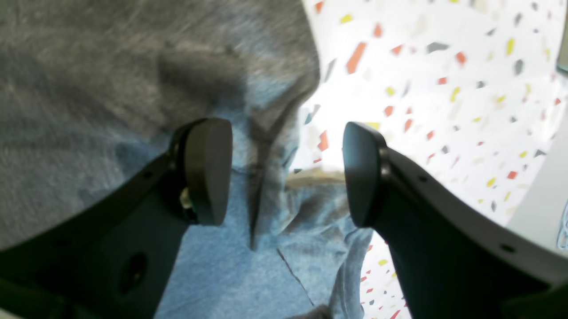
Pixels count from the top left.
Query: Compute the depth of the shirt at column 270, row 247 in camera coordinates. Answer in metres. Just the number.
Result: 0.20
Query: Is it the case that point column 297, row 297 is closer to the camera than the table at column 443, row 88?
Result: no
Query: Which is farther out, point column 70, row 45 or point column 451, row 139?
Result: point column 451, row 139
Query: I'd like the distance from the camera to point column 141, row 75. Answer in metres. Just the number.
Result: 0.13
Query: Judge whether point column 436, row 92 lies more than 0.3 metres away from the camera.
Result: no
Query: I want to know how far point column 143, row 222 is from the camera. Answer in metres. Just the number.
Result: 0.07
Query: how far between point column 451, row 139 and the shirt at column 270, row 247
Answer in metres. Just the number.
Result: 0.18
Query: What's the distance from my viewpoint to point column 199, row 51 (metres)? Just the number.
Result: 0.13
